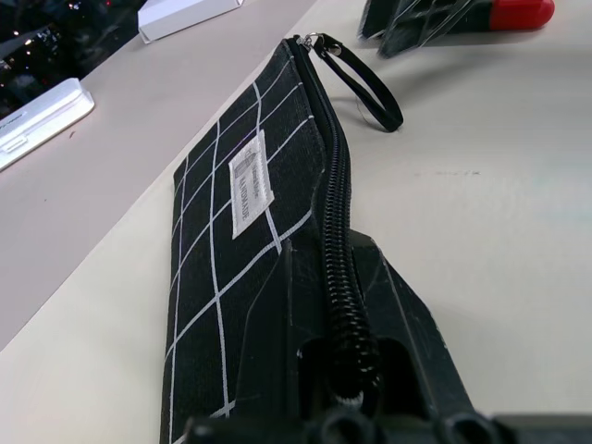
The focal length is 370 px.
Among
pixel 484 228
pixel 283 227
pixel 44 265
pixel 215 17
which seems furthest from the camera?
pixel 215 17

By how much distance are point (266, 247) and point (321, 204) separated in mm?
41

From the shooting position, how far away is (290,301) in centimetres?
6.5

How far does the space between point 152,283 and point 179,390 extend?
93 millimetres

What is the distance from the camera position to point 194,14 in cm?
51.5

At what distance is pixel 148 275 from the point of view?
8.69 inches

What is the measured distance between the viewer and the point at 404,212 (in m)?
0.175

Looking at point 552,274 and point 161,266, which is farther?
point 161,266

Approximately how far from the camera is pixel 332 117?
5.22 inches

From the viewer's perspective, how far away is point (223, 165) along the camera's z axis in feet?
0.621

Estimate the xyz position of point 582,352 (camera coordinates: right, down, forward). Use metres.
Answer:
(0.096, 0.043, 0.118)

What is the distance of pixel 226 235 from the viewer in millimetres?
153

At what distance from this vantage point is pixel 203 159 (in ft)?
0.715

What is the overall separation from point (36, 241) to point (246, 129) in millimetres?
238

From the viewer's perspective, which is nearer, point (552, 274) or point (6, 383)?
point (552, 274)

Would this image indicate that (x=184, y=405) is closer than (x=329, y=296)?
No

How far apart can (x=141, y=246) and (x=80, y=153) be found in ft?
0.773

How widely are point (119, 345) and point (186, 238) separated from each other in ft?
0.228

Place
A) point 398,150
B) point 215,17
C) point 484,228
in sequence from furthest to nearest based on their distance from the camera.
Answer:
1. point 215,17
2. point 398,150
3. point 484,228

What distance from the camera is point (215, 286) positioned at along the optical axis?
14.4 centimetres

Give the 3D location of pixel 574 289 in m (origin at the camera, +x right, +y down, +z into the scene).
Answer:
(0.101, 0.024, 0.129)

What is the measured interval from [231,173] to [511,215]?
0.128 m

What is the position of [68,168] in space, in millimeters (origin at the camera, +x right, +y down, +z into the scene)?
(-245, -60, 386)
